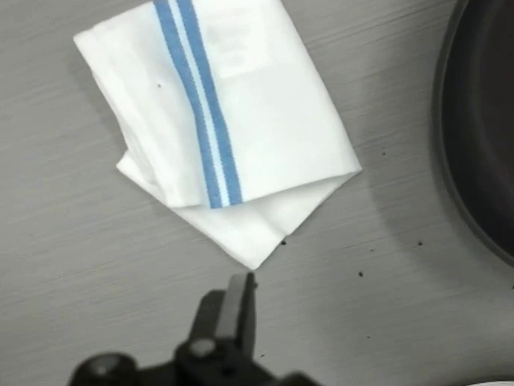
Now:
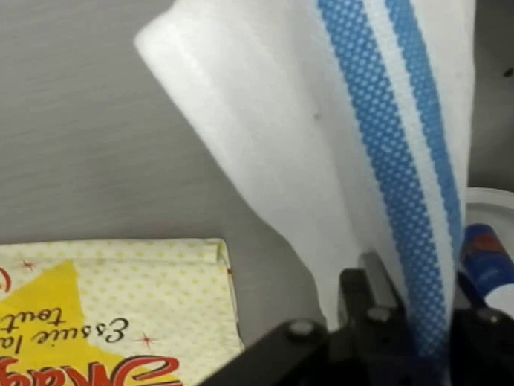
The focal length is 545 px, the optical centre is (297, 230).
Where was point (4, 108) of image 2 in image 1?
[84, 335]
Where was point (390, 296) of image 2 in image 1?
on the gripper
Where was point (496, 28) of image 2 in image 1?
[498, 253]
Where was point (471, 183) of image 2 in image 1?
[495, 370]
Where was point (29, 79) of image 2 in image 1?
[103, 313]
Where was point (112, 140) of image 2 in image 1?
[172, 352]
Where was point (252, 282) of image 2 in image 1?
out of view
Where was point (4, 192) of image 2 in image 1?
out of view
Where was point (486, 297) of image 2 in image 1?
out of view
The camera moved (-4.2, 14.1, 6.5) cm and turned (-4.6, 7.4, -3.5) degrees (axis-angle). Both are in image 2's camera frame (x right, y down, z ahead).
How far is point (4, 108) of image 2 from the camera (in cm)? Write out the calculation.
Same point in image 1: (84, 335)
Lens distortion: small
With the camera's turn undone = (84, 335) rotated by (4.6, -7.4, 3.5) degrees = (-4, 279)
Disparity in y = 279 - 108 = 171 px
Pixels from centre = 279 - 230 = 49 px
Depth = (focal length × move down - pixels from centre × move ahead) / disparity = (545 × 14.1 - 49 × 6.5) / 171 = (7684.5 - 318.5) / 171 = 7366 / 171 = 43.1 cm
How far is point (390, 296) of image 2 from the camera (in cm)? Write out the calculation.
Same point in image 1: it moves with the camera, so can't triangulate
Depth by eye ≈ 14.1 cm
